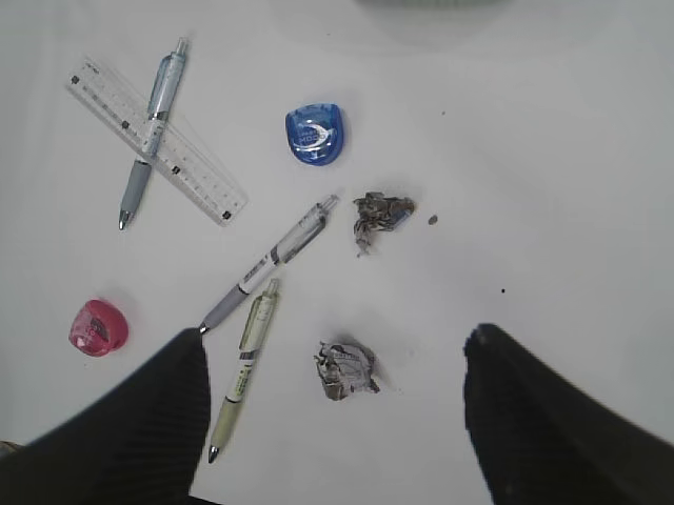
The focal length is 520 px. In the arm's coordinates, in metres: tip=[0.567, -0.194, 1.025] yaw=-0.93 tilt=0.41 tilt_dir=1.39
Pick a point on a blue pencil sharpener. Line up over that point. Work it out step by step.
Blue pencil sharpener: at (314, 128)
Where the gripper would land: (426, 227)
Error right in the picture ≈ -0.073 m
Error up in the picture ≈ 0.064 m
Picture right, in the arm's axes = (cos(yaw), sin(yaw)) = (cos(-0.93), sin(-0.93)) = (0.598, -0.802)
Picture up, in the arm's axes = (-sin(yaw), cos(yaw)) = (0.802, 0.598)
Move = error right * picture right + error up * picture up = -0.073 * (0.598, -0.802) + 0.064 * (0.802, 0.598) = (0.008, 0.097) m
New position = tip + move = (0.567, -0.194) + (0.008, 0.097) = (0.575, -0.097) m
Distance to move = sqrt(0.008^2 + 0.097^2) = 0.097 m
Lined up before moving (within 0.02 m)? 0.097 >= 0.02, so no
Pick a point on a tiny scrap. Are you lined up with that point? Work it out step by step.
Tiny scrap: at (382, 213)
Where the gripper would land: (426, 227)
Error right in the picture ≈ -0.026 m
Error up in the picture ≈ 0.010 m
Picture right, in the arm's axes = (cos(yaw), sin(yaw)) = (cos(-0.93), sin(-0.93)) = (0.598, -0.802)
Picture up, in the arm's axes = (-sin(yaw), cos(yaw)) = (0.802, 0.598)
Move = error right * picture right + error up * picture up = -0.026 * (0.598, -0.802) + 0.010 * (0.802, 0.598) = (-0.008, 0.027) m
New position = tip + move = (0.567, -0.194) + (-0.008, 0.027) = (0.559, -0.167) m
Distance to move = sqrt((-0.008)^2 + 0.027^2) = 0.028 m
Lined up (within 0.02 m)? 0.028 >= 0.02, so no
